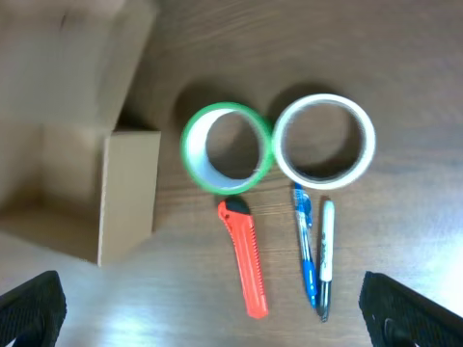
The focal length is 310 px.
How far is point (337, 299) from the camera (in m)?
0.342
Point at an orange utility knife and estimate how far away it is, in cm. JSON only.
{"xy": [233, 211], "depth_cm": 35.0}
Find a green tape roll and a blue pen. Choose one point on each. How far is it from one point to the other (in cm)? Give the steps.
Green tape roll: at (214, 182), depth: about 32.8 cm
Blue pen: at (302, 203), depth: about 33.1 cm
Gap across the image: about 9.5 cm
Depth gap = 33.1 - 32.8 = 0.3 cm
Straight-line distance = sqrt(gap across the image^2 + depth gap^2) = sqrt(9.5^2 + 0.3^2) = 9.5 cm
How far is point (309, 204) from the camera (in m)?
0.332
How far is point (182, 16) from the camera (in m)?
0.351
